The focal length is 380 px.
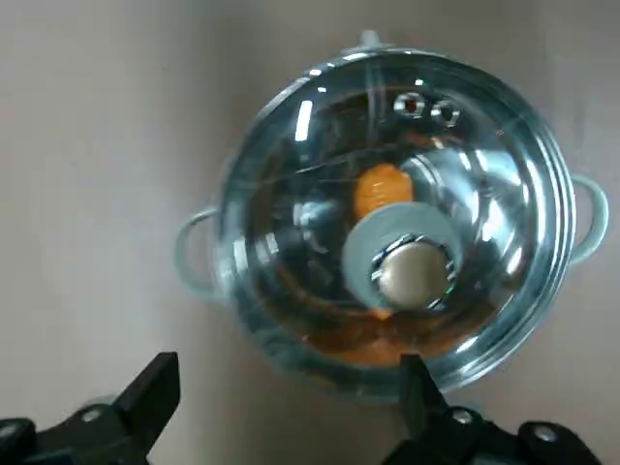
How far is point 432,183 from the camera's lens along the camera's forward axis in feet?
1.034

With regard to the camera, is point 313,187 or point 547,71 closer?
point 313,187

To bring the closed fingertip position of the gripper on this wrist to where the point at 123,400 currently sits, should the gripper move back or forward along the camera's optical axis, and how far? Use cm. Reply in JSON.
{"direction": "back", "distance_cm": 4.7}

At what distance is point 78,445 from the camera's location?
0.268 feet

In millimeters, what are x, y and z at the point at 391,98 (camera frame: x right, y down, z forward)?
(57, -99, 267)

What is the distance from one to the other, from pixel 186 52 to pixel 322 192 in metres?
0.180

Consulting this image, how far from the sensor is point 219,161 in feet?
1.200

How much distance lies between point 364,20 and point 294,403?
408 millimetres

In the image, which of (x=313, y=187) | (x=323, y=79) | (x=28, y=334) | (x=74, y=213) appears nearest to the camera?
(x=323, y=79)

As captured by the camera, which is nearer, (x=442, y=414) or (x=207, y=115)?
(x=442, y=414)

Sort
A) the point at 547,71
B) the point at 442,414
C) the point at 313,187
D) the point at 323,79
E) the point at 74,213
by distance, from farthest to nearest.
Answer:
the point at 74,213 → the point at 547,71 → the point at 313,187 → the point at 323,79 → the point at 442,414

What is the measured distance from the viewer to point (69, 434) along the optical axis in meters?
0.089

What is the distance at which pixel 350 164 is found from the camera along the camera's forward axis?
317 mm

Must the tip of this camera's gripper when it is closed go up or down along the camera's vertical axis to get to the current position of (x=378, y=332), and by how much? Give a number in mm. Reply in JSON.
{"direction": "down", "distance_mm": 28}

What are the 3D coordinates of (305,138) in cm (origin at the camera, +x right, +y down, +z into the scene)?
(-0.4, -7.3, 27.7)

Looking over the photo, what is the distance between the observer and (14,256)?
390 millimetres

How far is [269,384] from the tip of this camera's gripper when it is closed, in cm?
30.3

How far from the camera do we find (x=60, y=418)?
44.4 centimetres

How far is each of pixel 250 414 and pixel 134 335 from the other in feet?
0.533

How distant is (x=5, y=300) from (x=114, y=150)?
212mm

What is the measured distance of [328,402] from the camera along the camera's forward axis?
1.440 feet

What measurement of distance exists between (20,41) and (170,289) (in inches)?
10.46

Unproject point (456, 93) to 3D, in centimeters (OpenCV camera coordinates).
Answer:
(10.0, -10.0, 25.8)

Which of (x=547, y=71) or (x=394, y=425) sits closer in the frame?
(x=547, y=71)

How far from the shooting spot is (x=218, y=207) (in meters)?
0.244

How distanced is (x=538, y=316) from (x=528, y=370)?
7.34 inches

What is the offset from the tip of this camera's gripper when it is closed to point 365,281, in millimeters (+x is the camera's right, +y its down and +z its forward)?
(38, -27, 49)
